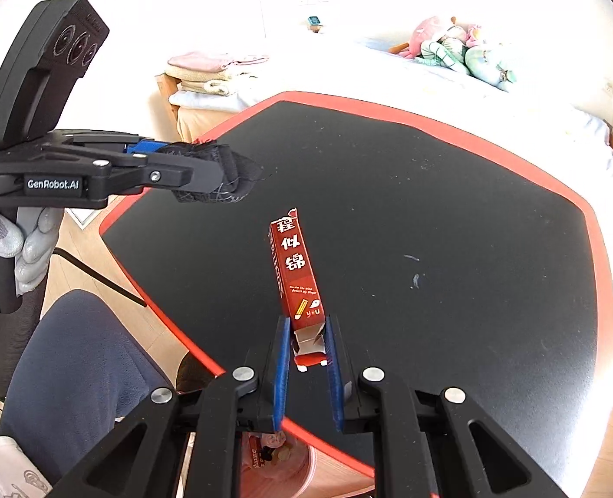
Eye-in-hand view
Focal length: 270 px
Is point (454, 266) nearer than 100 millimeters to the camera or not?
no
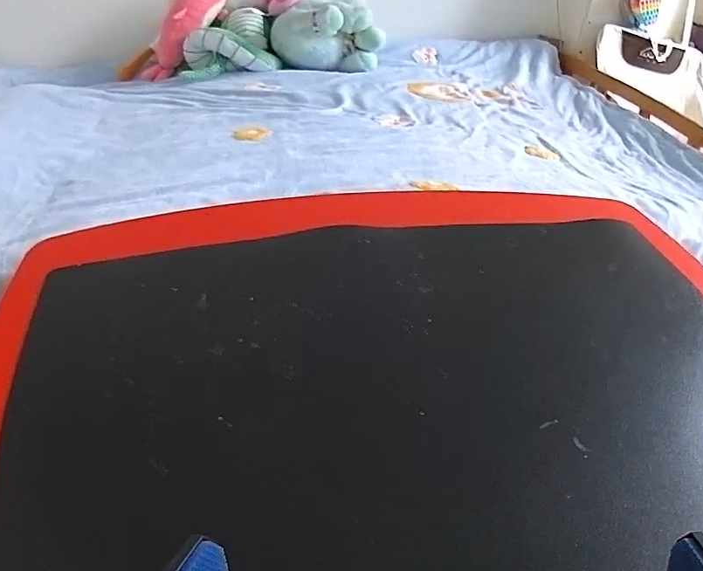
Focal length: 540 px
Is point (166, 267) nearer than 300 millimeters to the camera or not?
no
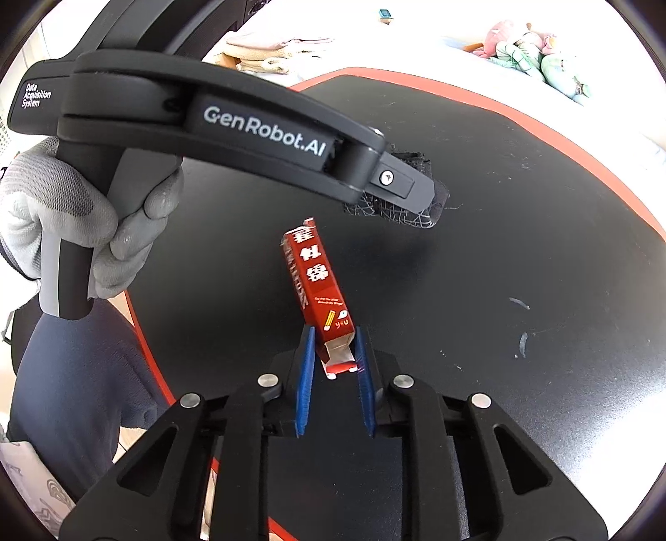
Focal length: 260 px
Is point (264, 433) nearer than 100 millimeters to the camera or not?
yes
